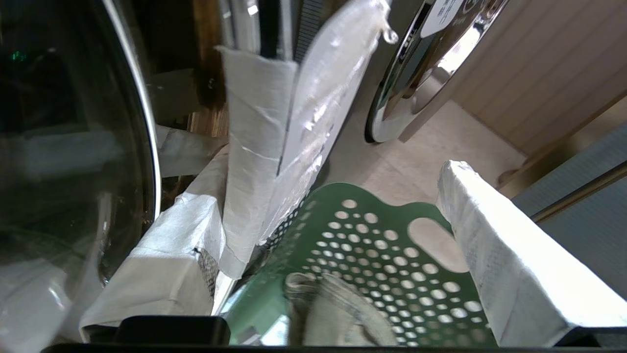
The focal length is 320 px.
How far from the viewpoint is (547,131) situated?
0.724m

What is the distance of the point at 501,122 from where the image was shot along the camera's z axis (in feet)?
2.565

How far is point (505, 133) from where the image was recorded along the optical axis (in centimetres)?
78.2

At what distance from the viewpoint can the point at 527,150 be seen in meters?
0.771
